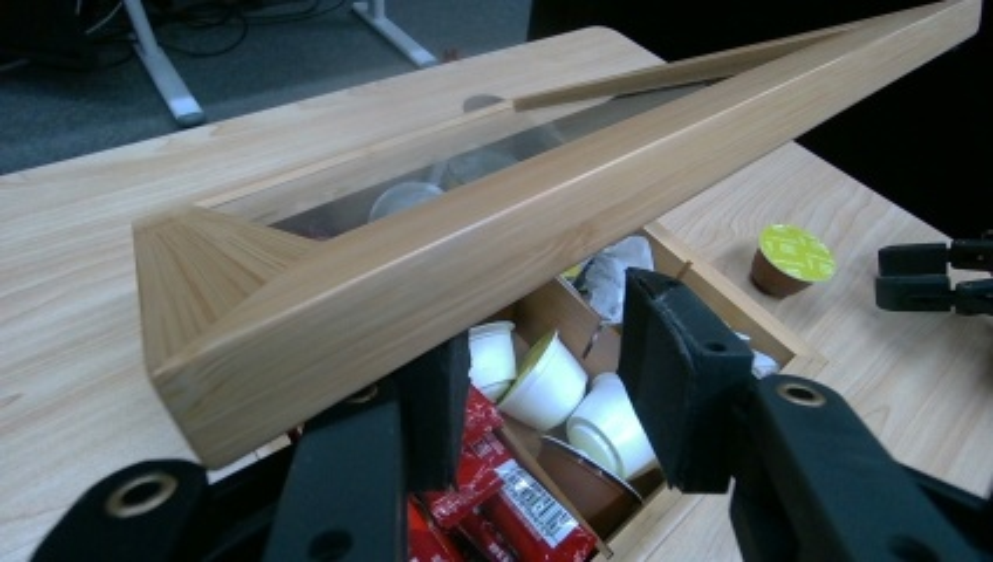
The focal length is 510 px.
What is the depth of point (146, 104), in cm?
149.3
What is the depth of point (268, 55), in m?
1.766
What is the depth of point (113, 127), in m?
1.409
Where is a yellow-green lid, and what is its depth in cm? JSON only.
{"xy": [795, 251], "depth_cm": 34.6}
